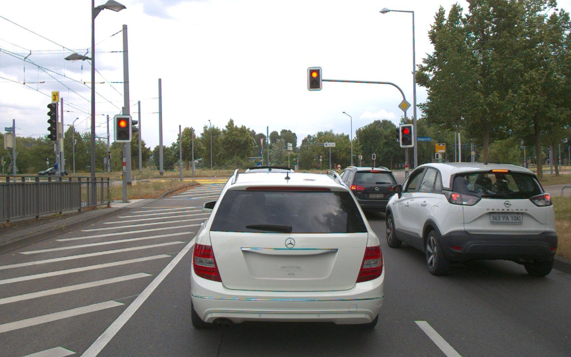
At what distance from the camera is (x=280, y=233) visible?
428 cm

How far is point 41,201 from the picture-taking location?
12.5 meters

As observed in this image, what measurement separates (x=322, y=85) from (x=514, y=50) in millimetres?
15495

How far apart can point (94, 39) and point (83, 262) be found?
10227mm

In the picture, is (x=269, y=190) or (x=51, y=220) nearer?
(x=269, y=190)

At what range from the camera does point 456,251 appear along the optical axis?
737 cm

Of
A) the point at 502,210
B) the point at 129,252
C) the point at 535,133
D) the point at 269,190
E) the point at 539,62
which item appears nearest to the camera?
the point at 269,190

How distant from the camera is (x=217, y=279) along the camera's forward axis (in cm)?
434

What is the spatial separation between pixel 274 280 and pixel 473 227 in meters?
4.13

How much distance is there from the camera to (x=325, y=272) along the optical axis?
427 cm

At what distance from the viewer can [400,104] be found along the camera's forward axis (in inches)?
952

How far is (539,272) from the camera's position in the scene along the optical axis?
7.85 m

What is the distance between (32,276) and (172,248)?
2.88m

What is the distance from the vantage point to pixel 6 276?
24.6ft

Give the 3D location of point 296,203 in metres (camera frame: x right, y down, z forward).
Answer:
(0.09, 0.19, 4.38)

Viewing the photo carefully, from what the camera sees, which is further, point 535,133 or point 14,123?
point 535,133

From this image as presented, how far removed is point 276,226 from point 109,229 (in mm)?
9246

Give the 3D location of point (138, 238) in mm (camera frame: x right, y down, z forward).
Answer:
(-3034, 1180, 11190)

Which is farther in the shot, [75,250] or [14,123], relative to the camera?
[14,123]

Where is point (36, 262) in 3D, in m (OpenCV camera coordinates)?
(-3.86, 1.24, 8.42)

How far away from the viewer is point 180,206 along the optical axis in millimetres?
19108

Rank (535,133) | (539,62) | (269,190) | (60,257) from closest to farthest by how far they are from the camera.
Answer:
(269,190) → (60,257) → (539,62) → (535,133)

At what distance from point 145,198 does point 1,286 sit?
53.2 ft
